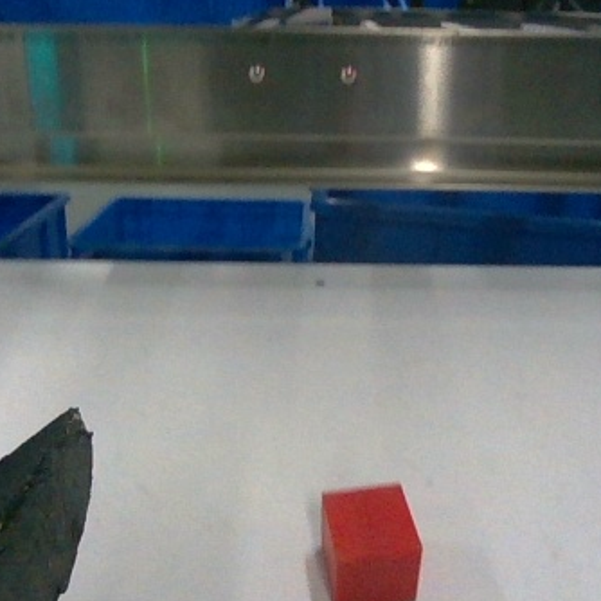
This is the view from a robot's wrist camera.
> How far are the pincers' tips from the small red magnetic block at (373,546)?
20.2 cm, roughly.
